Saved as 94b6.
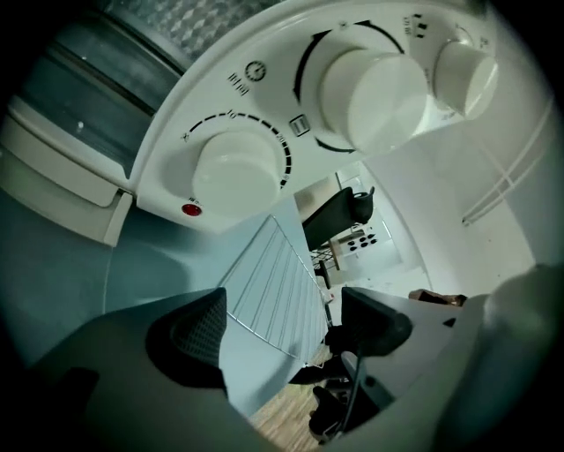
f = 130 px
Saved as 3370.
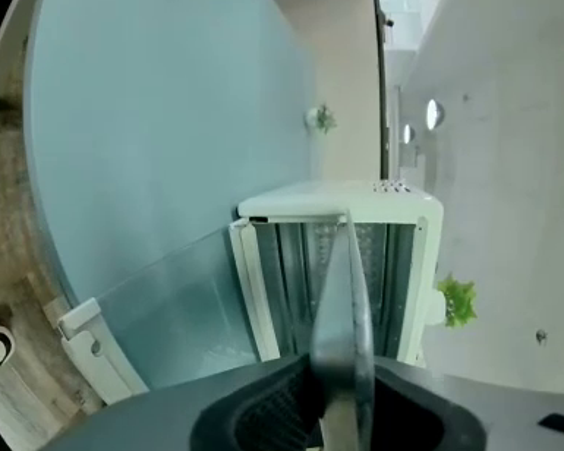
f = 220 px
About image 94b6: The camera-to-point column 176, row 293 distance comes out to 3.3 inches.
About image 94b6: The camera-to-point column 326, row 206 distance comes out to 27.0 inches.
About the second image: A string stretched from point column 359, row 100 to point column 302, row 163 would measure 13.4 inches.
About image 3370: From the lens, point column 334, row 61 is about 27.5 inches away.
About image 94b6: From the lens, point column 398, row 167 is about 91.6 inches away.
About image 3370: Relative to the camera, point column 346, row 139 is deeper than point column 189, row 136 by 20.2 inches.
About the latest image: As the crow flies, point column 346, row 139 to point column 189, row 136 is 25.3 inches.
